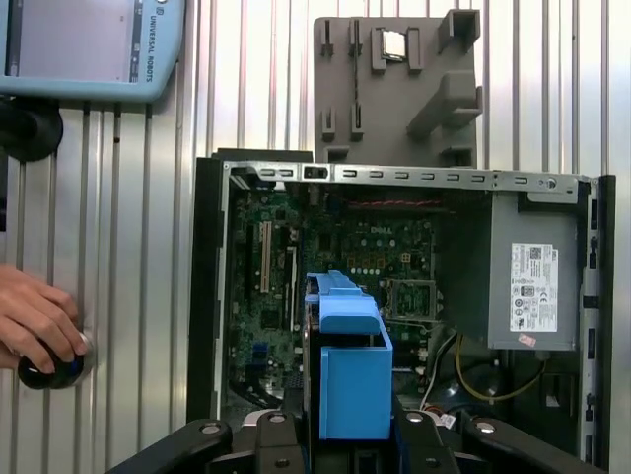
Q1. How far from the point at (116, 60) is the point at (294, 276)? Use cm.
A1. From the point at (294, 276) to the point at (116, 60) it is 34.4 cm.

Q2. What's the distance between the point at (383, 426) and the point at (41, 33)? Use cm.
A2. A straight line from the point at (383, 426) to the point at (41, 33) would be 59.4 cm long.

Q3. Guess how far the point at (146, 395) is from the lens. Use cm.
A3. The distance between the lens and the point at (146, 395) is 49.3 cm.

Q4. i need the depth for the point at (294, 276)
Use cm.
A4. The point at (294, 276) is at a depth of 41.2 cm.

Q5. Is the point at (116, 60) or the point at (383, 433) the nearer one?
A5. Of the point at (116, 60) and the point at (383, 433), the shallower in depth is the point at (383, 433).

